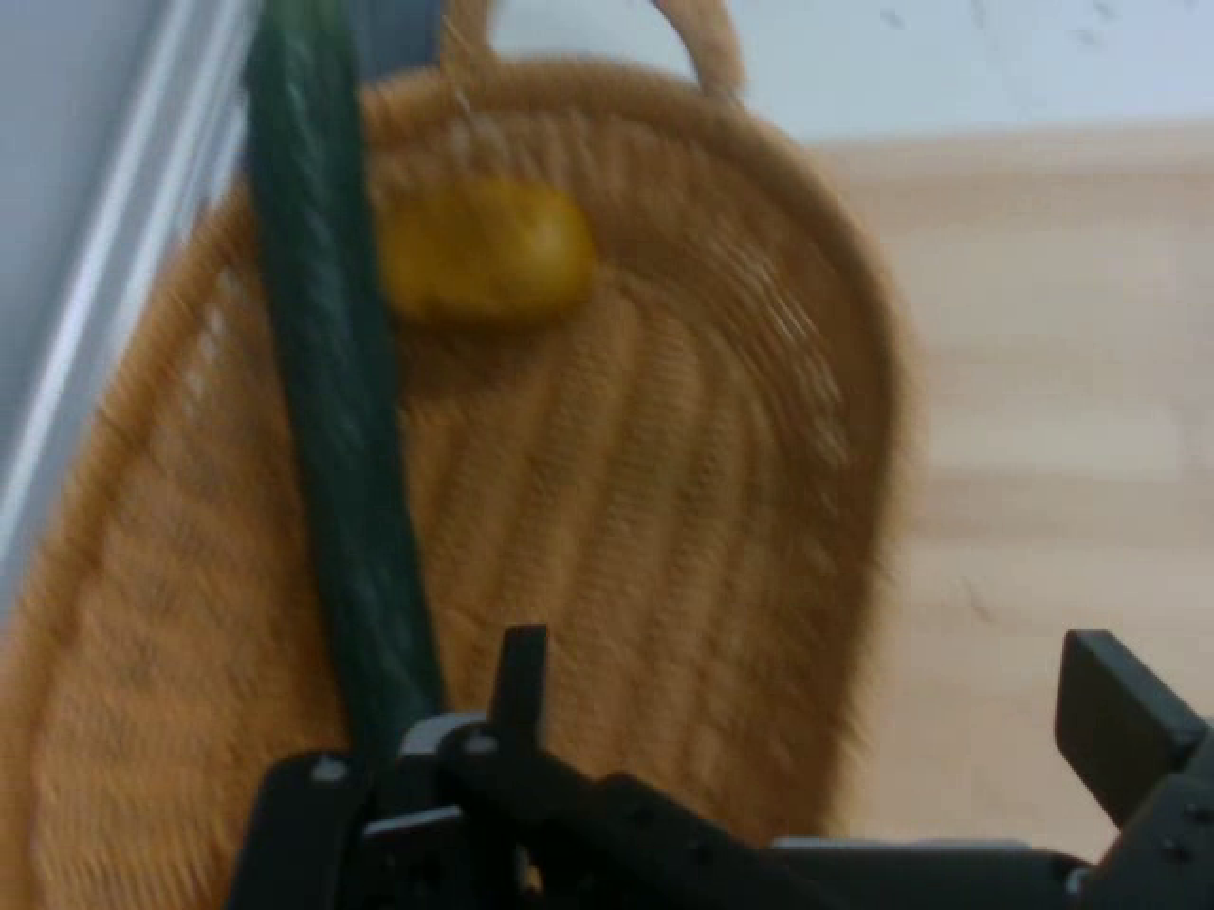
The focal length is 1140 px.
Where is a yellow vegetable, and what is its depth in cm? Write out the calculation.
Position in the image: (486, 251)
Opposite edges: (480, 178), (493, 325)
Apparent size = √((493 - 480)² + (325 - 178)²) = 148 px
Physical size ≈ 5.2 cm
Distance from the camera = focal length × physical size / apparent size = 1140 × 5.2 / 148 = 40.1 cm
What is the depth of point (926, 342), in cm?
41.9
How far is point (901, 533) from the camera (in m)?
0.326
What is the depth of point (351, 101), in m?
0.372
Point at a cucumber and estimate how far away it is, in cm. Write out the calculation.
Position in the image: (334, 355)
Opposite edges: (284, 387), (393, 371)
Apparent size = √((393 - 284)² + (387 - 371)²) = 110 px
Physical size ≈ 3.4 cm
Distance from the camera = focal length × physical size / apparent size = 1140 × 3.4 / 110 = 35.2 cm
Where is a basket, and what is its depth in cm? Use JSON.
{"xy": [651, 474], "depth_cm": 41.1}
